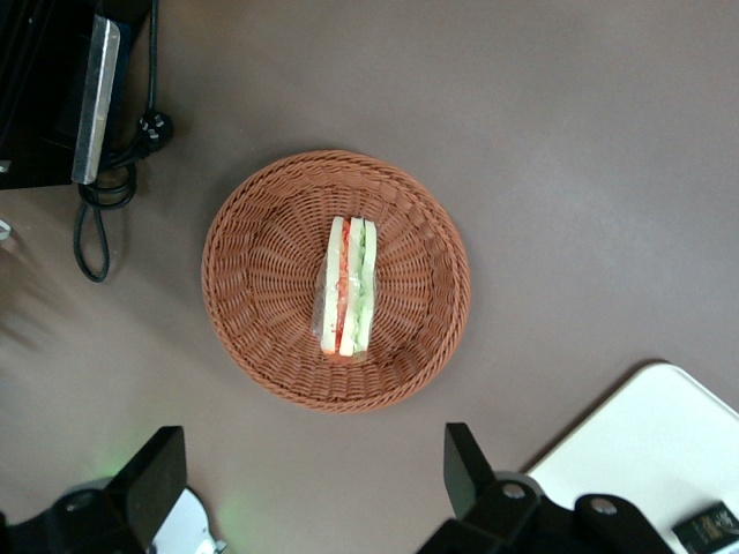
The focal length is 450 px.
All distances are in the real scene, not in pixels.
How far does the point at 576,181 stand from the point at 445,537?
0.469 metres

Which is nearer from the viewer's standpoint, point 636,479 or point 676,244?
point 676,244

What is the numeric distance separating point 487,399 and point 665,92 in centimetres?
38.5

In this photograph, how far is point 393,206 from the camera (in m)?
0.492

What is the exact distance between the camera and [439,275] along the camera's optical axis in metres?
0.495

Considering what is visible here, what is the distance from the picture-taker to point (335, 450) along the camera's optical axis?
0.603 metres

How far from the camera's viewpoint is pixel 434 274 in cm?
50.3

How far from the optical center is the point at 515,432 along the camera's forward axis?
0.567 meters

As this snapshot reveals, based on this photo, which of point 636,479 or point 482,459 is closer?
point 482,459

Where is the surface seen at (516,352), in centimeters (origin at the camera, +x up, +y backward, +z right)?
(-8.3, -53.7, 17.3)

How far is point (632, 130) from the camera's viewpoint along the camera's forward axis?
457mm

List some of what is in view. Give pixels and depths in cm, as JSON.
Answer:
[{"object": "round reddish-brown wicker basket", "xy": [244, 335], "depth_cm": 53.3}, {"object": "sandwich", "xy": [348, 290], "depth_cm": 44.5}, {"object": "cream-beige tray", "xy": [646, 450], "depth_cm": 55.3}, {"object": "small black-and-white packet", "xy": [707, 529], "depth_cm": 55.1}]

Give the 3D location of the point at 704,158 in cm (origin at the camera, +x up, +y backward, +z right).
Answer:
(12.8, -45.7, 34.1)

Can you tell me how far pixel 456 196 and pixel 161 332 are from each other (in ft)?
1.351

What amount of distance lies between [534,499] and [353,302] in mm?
344

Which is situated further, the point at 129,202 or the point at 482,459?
the point at 129,202

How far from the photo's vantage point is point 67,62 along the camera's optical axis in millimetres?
434

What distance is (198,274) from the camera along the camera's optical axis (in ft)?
1.815
